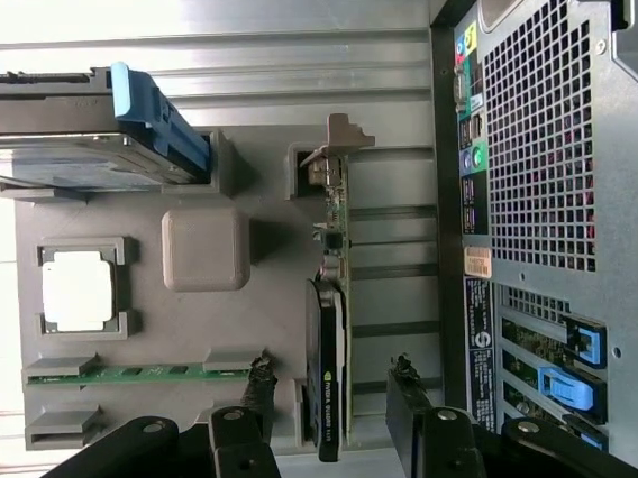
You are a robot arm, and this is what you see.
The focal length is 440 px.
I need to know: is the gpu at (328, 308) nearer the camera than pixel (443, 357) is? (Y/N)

Y

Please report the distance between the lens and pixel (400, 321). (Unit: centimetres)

The depth is 30.3 centimetres.

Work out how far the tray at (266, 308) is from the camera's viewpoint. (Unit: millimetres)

It's about 294 millimetres away.

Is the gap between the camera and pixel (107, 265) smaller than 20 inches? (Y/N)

Y

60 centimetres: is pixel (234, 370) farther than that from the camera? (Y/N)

N

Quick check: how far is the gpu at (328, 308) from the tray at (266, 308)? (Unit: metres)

The distance is about 0.086 metres.

